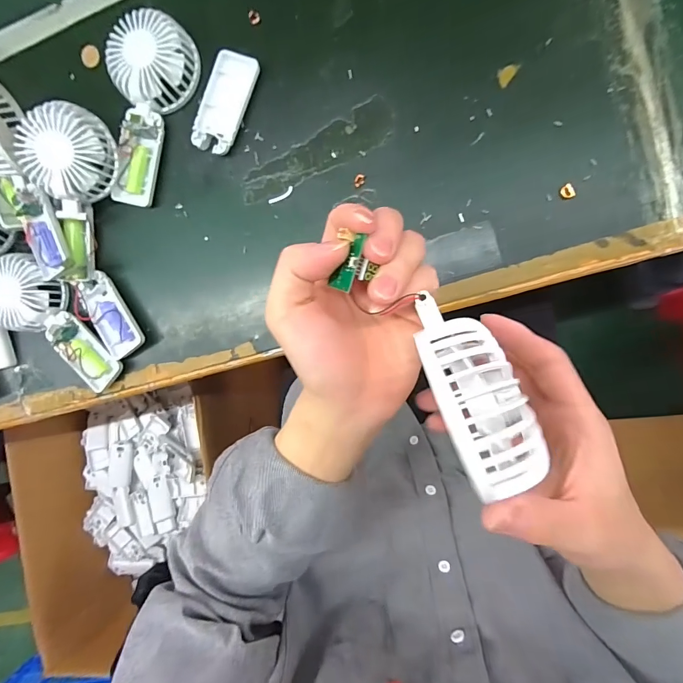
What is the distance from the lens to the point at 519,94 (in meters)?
0.352

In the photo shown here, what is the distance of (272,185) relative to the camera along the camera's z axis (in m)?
0.390

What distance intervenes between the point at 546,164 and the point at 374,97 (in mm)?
176

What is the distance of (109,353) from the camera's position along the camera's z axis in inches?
16.36

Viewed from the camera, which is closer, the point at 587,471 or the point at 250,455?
the point at 587,471

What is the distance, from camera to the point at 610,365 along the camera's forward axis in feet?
3.423

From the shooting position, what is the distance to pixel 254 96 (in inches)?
14.96

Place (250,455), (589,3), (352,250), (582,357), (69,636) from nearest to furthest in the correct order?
(352,250)
(250,455)
(589,3)
(69,636)
(582,357)

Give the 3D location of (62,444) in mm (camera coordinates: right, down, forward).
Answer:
(-571, 209, 770)

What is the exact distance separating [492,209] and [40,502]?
0.924 m

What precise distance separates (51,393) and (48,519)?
0.479 m

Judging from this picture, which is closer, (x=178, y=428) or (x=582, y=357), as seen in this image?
(x=178, y=428)

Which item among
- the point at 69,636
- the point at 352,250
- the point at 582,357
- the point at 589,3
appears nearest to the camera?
the point at 352,250

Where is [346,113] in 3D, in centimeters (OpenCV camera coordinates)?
(0.5, -22.6, 37.4)

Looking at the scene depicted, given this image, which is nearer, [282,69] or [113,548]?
[282,69]

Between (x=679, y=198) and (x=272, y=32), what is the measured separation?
0.413m

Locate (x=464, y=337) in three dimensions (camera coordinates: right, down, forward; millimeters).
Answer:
(58, -2, 180)

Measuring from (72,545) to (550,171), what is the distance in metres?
1.027

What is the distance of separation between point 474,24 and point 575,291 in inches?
37.04

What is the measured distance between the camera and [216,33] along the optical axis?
380 mm

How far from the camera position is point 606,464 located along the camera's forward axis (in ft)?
0.654

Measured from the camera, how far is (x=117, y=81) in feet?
1.220

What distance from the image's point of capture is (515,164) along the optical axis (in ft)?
1.175
